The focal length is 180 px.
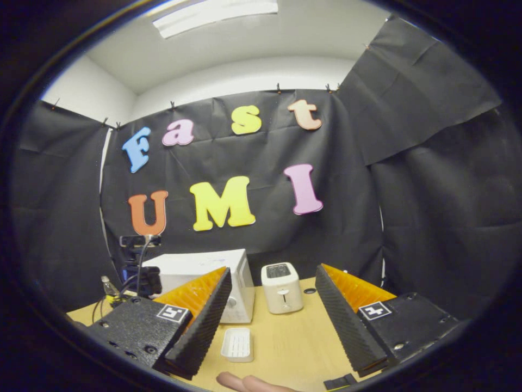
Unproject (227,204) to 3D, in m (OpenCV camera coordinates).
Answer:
(-0.185, 0.052, 0.932)

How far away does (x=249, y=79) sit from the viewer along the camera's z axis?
112.4cm

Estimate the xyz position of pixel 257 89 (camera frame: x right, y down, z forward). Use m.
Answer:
(-0.031, -0.905, 1.081)

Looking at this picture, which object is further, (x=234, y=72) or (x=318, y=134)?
(x=234, y=72)

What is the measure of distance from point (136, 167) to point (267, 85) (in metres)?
1.173

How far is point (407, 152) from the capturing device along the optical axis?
573 millimetres

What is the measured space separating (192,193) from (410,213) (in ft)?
3.834

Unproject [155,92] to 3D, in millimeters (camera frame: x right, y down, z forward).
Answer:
(-1268, -1397, 1427)

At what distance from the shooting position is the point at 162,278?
0.420 metres

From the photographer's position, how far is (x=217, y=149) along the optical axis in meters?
0.989

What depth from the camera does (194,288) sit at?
0.102 m

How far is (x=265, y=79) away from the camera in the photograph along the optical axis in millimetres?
1111

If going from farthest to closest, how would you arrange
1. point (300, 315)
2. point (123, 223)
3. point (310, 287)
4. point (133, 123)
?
point (133, 123)
point (123, 223)
point (310, 287)
point (300, 315)

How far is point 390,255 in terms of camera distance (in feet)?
2.479

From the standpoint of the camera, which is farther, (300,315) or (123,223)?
(123,223)

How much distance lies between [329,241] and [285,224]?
27.6 centimetres

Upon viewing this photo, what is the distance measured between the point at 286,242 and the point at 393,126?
898 millimetres

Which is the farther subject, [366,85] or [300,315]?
[366,85]

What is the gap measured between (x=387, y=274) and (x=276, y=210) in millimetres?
846

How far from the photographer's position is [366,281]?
2.723 ft

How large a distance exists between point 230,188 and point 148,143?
73.3 centimetres

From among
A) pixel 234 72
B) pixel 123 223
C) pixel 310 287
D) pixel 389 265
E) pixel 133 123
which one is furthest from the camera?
pixel 234 72

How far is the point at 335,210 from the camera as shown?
0.913m
